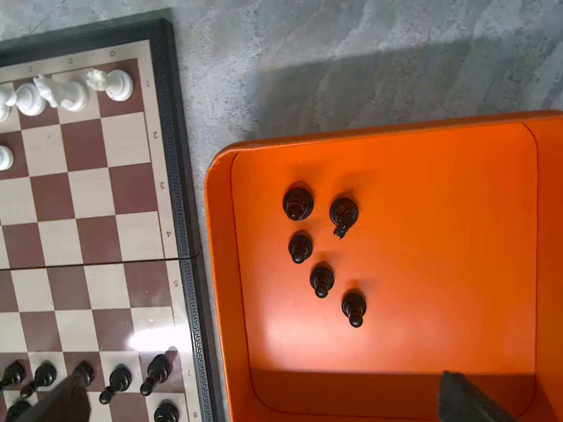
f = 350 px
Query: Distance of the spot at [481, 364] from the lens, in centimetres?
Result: around 24.0cm
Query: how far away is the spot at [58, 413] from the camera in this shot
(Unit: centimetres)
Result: around 7.7cm
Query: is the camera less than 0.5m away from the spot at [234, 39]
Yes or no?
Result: yes
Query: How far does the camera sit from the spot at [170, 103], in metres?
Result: around 0.220m
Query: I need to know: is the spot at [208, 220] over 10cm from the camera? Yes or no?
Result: yes
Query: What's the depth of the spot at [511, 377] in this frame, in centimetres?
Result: around 23.9cm
